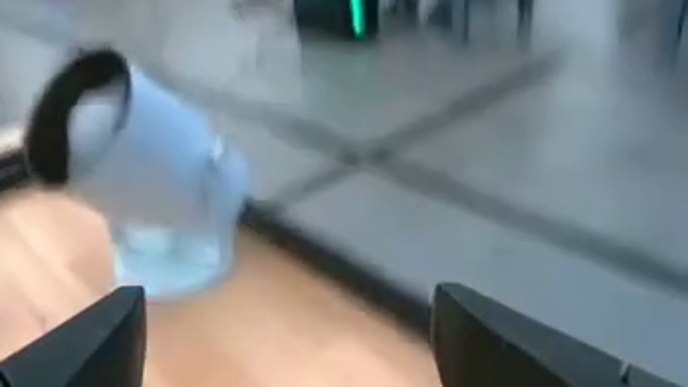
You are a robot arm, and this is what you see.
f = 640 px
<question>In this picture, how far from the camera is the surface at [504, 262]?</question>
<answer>189.2 cm</answer>
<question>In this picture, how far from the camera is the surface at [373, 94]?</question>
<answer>306.0 cm</answer>
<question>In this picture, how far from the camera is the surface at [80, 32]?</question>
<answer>430.9 cm</answer>
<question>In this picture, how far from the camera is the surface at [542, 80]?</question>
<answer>300.0 cm</answer>
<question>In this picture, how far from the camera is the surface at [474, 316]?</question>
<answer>9.5 cm</answer>
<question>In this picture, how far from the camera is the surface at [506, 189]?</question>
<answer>223.0 cm</answer>
